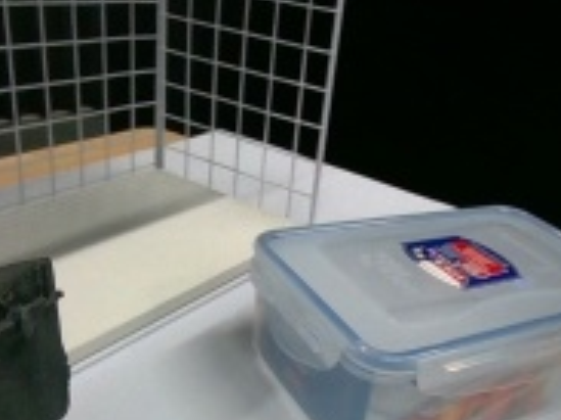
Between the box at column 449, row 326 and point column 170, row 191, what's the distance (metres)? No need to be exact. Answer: 0.30 metres.
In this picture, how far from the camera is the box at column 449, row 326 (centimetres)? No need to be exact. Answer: 28 centimetres.
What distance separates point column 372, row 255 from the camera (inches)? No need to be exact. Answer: 13 inches.
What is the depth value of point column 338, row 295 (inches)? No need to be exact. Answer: 12 inches.
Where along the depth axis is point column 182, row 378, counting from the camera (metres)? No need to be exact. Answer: 0.34 metres.
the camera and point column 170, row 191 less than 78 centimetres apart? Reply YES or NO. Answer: YES.
